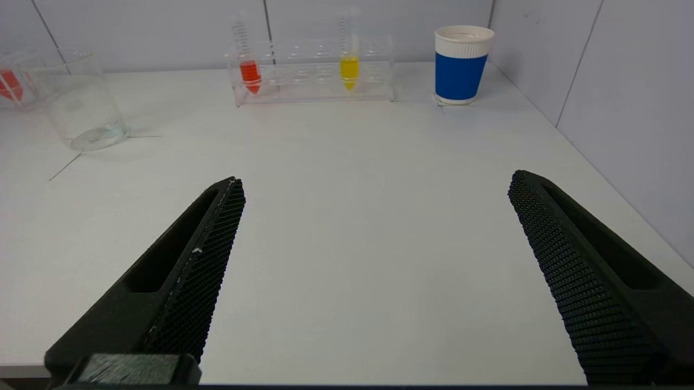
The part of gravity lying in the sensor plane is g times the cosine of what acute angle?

38 degrees

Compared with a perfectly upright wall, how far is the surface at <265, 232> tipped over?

90 degrees

